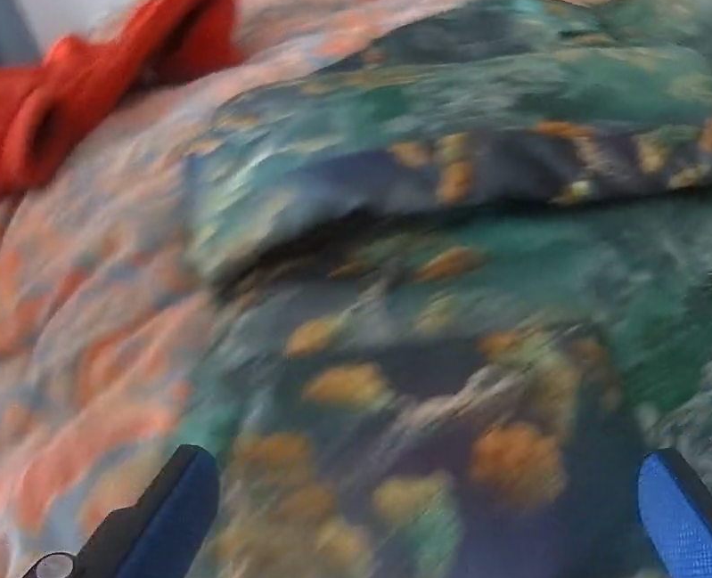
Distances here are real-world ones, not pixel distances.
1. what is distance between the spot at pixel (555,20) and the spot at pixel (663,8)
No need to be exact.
11 centimeters
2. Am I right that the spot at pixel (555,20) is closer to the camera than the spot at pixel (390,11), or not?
yes
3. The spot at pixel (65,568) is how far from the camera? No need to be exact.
7 centimeters
